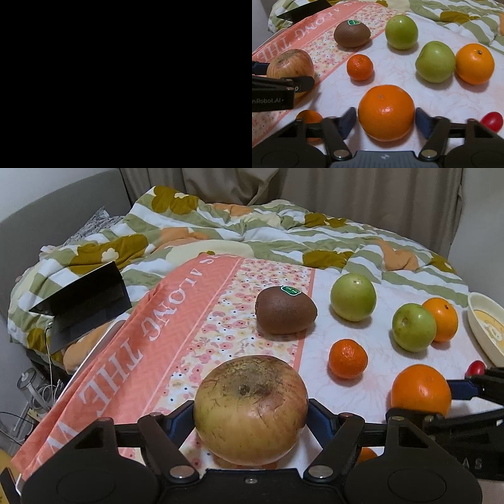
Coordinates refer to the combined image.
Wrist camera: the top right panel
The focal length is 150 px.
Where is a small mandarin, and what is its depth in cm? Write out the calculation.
Pixel: (360, 67)
Endpoints: (346, 68), (373, 68)
Span in the image = 373 - 346 = 27 px
Physical span ≈ 3.6 cm
Distance = focal length · physical span / span in the image = 150 · 3.6 / 27 = 20.0 cm
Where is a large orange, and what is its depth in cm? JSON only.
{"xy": [386, 112], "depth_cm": 11.4}
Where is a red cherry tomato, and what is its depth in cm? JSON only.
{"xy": [492, 121], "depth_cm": 12.6}
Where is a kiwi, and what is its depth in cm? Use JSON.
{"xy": [352, 34], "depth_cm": 22.9}
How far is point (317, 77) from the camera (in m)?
0.22
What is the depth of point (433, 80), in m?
0.18
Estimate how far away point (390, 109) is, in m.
0.11
